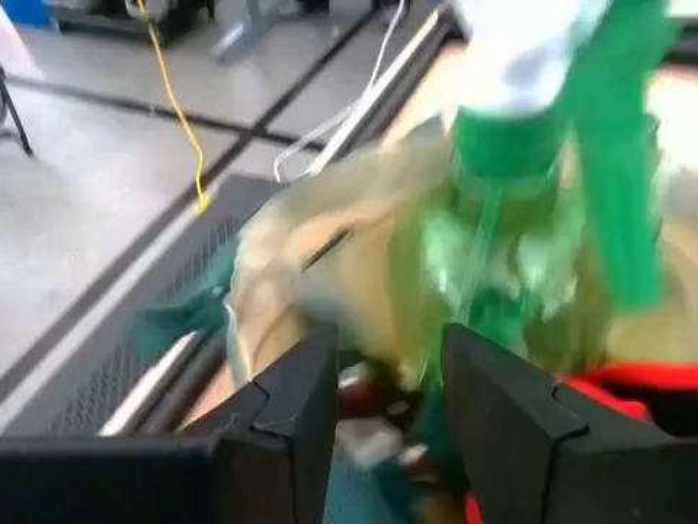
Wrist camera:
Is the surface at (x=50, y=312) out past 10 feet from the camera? no
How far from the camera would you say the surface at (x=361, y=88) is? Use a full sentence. The depth of the surface at (x=361, y=88) is 6.8 feet.
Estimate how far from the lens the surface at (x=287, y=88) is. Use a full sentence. Relative to the camera, the surface at (x=287, y=88) sits at a depth of 7.0 feet.
